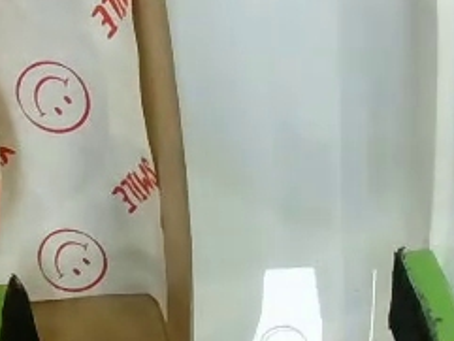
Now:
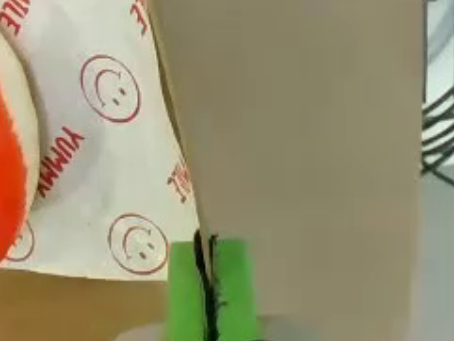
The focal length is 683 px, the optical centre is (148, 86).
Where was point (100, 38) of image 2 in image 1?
moved
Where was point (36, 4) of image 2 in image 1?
moved
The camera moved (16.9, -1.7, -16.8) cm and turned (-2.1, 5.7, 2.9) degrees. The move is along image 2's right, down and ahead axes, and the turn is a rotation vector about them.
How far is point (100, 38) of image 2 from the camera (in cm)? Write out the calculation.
In image 1: it moved, so can't triangulate
Depth: about 15.8 cm
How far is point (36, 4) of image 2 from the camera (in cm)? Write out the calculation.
In image 1: it moved, so can't triangulate
Depth: about 16.0 cm
